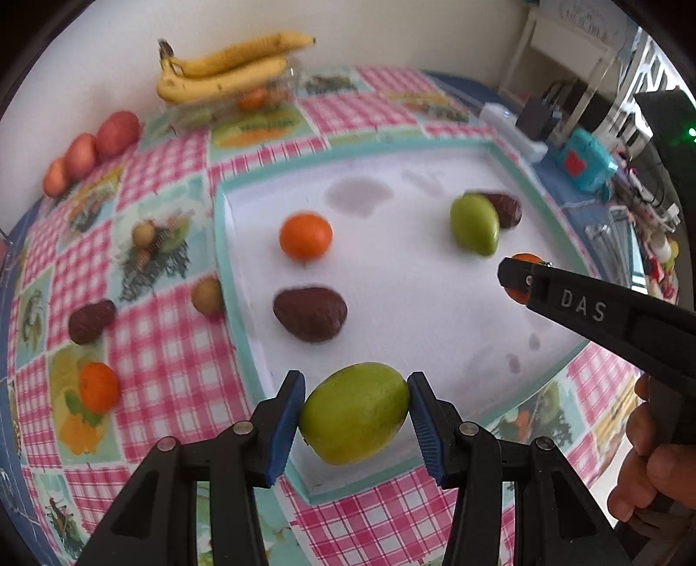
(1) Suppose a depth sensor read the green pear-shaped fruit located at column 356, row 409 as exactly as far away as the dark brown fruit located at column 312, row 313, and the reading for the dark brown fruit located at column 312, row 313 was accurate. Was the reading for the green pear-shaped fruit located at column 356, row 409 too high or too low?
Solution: too high
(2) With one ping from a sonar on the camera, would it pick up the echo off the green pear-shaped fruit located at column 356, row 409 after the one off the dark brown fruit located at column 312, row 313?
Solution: no
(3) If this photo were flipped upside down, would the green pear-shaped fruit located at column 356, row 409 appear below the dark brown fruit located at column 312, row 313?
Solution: no
